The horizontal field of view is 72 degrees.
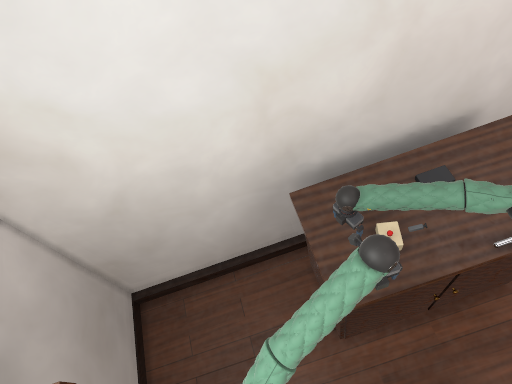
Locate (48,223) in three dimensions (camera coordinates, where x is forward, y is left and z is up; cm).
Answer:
(154.1, 90.2, -13.7)

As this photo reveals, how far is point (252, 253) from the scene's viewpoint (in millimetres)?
2320

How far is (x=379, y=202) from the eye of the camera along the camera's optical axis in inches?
44.11

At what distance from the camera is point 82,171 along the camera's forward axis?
1.351 meters

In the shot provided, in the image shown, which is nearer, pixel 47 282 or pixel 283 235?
pixel 47 282

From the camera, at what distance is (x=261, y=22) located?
1064 millimetres

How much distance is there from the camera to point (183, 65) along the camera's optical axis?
3.637ft

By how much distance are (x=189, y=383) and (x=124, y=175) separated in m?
1.354

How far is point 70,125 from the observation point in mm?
1172

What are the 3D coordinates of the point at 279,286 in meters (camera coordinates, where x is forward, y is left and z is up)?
(2.263, -0.150, -0.603)

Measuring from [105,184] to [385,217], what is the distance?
3.762 ft

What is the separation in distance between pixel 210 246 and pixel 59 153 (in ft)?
3.502

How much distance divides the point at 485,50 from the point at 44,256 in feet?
6.842

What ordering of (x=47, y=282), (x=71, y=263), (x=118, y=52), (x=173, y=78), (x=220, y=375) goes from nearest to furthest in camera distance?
(x=118, y=52), (x=173, y=78), (x=47, y=282), (x=71, y=263), (x=220, y=375)

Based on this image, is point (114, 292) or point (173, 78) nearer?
point (173, 78)

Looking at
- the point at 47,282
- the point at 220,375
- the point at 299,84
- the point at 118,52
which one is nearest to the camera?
the point at 118,52

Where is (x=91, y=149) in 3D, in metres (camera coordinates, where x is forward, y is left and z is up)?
(1.277, 0.593, 0.153)

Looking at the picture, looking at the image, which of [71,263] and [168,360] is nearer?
[71,263]

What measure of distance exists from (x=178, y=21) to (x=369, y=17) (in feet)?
2.013

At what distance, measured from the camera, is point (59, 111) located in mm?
1119

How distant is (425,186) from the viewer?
1071 mm

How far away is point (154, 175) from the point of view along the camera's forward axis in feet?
4.854

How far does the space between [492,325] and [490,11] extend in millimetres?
1581
